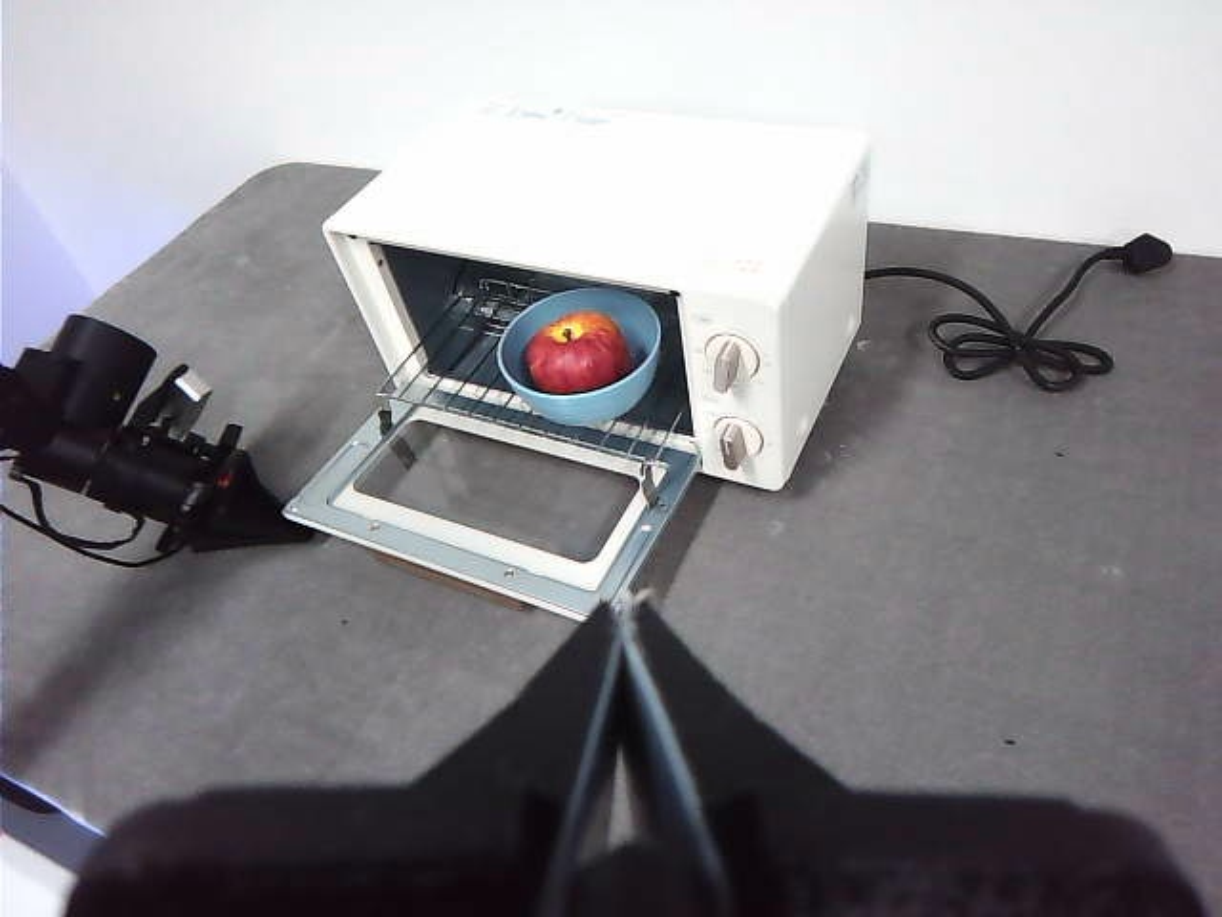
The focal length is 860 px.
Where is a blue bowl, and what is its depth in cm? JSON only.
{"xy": [583, 409], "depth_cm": 60.6}
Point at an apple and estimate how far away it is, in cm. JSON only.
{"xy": [579, 352], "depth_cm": 59.3}
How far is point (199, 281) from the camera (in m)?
0.986
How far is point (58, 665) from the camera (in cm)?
64.6
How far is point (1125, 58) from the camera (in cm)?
69.6
